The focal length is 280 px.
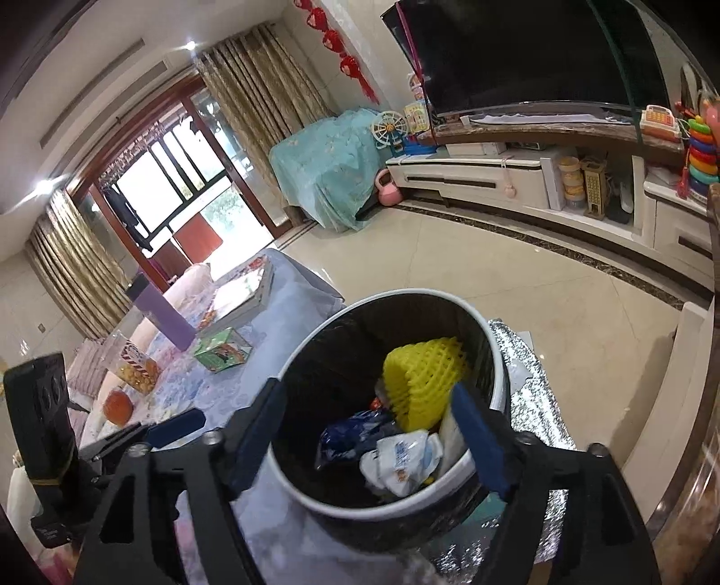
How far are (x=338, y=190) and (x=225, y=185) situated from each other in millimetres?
2521

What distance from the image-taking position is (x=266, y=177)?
219.7cm

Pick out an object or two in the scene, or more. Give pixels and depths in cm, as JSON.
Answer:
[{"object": "bin", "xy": [495, 356], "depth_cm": 15.8}]

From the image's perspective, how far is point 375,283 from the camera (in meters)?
1.245

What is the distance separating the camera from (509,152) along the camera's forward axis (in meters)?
0.888

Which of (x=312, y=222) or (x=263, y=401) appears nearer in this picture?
(x=263, y=401)

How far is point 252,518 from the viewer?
170mm

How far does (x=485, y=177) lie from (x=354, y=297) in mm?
786

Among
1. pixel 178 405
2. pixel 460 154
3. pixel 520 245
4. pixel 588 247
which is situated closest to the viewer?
pixel 178 405

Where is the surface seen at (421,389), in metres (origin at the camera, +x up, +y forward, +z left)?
(-0.066, 0.218, -0.045)

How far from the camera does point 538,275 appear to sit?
801 mm

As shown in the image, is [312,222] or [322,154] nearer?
[322,154]

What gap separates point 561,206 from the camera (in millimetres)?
790

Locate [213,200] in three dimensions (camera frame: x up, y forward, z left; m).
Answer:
(1.487, 3.154, 2.084)

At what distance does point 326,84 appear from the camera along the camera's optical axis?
6.404ft

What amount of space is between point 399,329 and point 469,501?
0.178 m

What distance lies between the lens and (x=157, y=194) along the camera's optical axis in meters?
2.786

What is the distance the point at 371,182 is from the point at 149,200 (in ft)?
10.771
